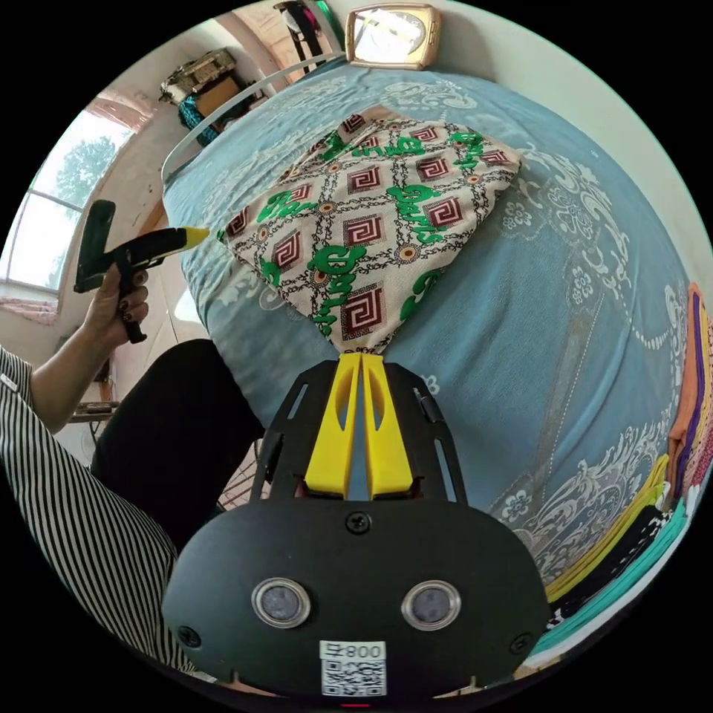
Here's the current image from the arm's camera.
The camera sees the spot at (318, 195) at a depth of 23.0 centimetres.
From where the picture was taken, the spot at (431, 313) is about 18.8 centimetres away.
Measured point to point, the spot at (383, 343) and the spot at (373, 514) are 16.8 centimetres apart.
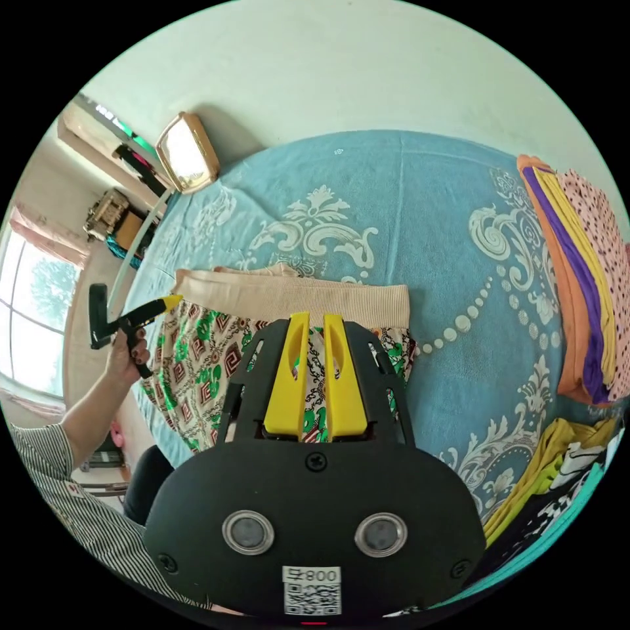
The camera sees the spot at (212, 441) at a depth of 27.8 centimetres.
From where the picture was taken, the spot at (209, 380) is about 31.5 centimetres away.
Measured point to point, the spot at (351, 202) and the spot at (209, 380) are 43.2 centimetres apart.
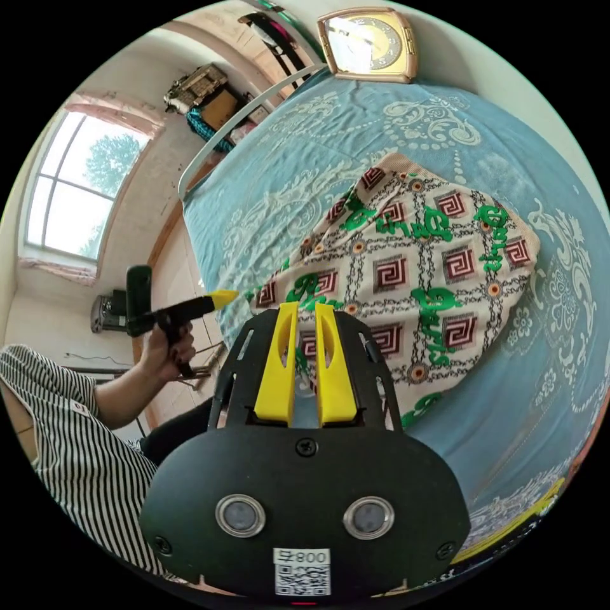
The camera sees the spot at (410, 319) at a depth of 20.8 centimetres.
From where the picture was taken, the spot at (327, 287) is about 26.8 centimetres away.
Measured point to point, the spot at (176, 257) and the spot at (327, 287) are 277.3 centimetres apart.
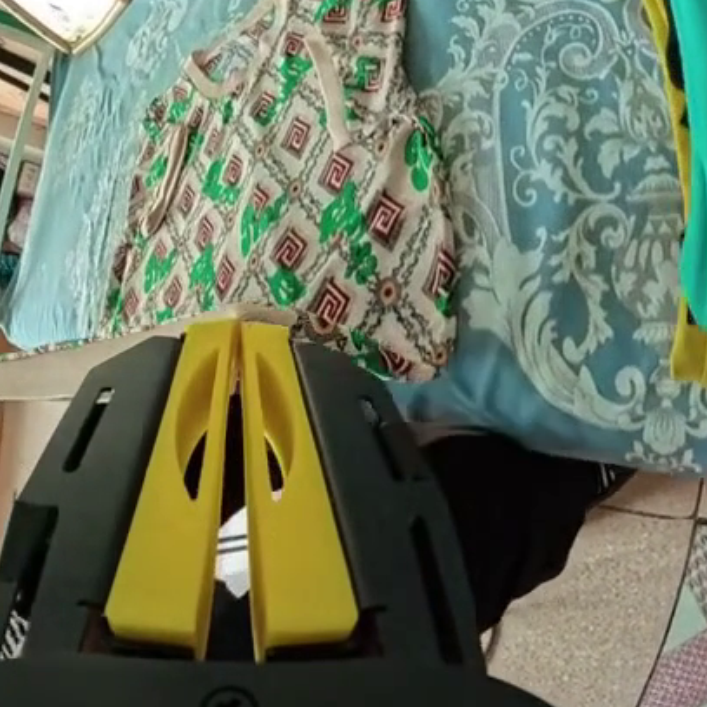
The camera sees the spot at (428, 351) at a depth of 40.3 centimetres.
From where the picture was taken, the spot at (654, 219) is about 31.2 centimetres away.
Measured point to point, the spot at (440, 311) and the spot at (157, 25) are 97.3 centimetres apart.
